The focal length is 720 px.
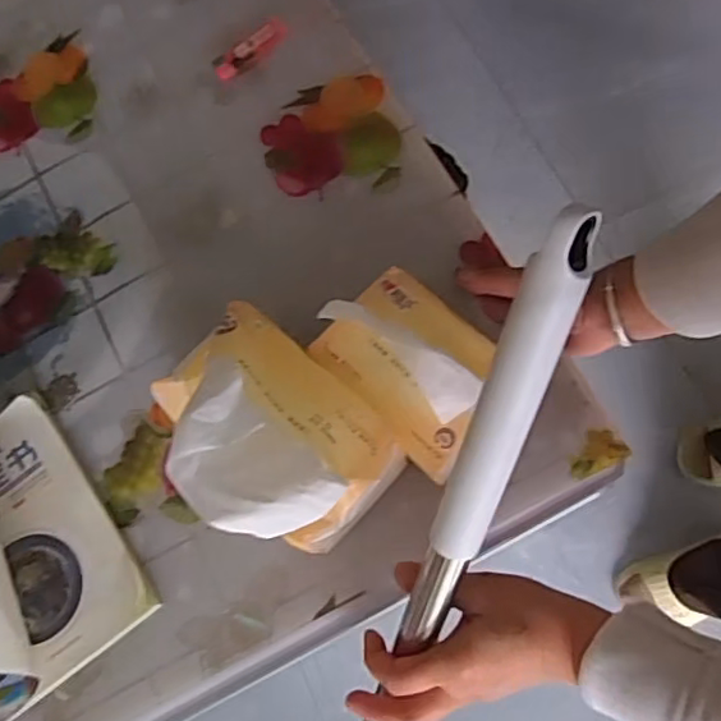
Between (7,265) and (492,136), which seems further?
(492,136)

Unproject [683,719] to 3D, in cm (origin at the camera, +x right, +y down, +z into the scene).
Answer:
(15.8, 17.6, 35.2)

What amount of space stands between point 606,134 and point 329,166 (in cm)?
94.0

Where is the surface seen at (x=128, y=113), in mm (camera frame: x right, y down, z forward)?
(-219, -234, 679)

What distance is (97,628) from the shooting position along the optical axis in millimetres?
538

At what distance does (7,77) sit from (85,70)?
0.291ft

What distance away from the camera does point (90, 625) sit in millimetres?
539

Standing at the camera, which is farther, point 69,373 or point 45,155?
point 45,155

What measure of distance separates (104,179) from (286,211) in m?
0.181

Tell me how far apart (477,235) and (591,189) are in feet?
2.864

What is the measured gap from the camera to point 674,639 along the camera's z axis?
37.3 cm

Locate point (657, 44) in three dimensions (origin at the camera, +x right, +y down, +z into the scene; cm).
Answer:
(57.7, -61.4, 139.3)

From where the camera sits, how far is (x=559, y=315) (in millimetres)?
312

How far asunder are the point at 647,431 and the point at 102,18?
1005 millimetres

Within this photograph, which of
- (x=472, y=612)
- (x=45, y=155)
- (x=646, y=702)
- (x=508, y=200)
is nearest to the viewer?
(x=646, y=702)

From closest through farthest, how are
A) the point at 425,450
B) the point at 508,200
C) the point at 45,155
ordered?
the point at 425,450, the point at 45,155, the point at 508,200

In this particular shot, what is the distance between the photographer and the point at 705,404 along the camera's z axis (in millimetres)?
1193

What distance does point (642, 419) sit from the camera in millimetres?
1217

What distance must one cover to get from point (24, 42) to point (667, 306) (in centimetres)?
65.9

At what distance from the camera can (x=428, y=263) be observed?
59.3 cm

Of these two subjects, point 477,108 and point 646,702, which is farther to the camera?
point 477,108

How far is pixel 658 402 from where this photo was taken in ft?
3.981

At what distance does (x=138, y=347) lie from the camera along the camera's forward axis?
0.611 m
